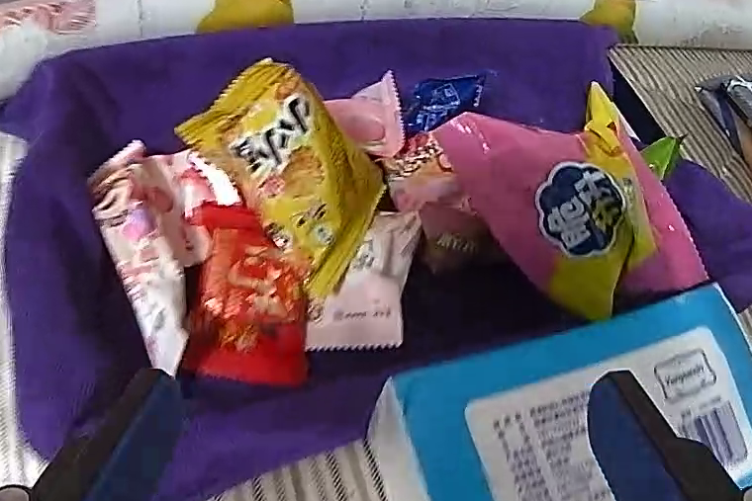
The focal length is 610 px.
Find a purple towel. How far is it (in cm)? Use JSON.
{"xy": [79, 107], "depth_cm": 26.9}
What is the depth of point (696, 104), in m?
0.422
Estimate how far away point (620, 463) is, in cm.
9.5
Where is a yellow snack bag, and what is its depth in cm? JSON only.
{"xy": [266, 129], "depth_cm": 21.0}
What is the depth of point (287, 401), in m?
0.201
